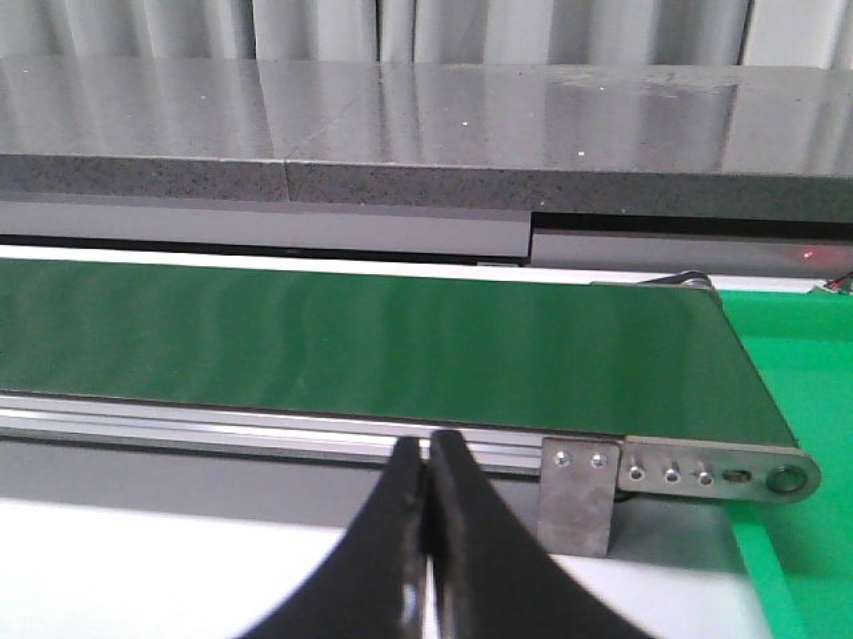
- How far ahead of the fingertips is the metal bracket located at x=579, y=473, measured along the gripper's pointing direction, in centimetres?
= 15.4
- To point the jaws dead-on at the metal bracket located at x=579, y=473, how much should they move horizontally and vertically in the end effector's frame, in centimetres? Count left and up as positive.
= -6.7, -10.5
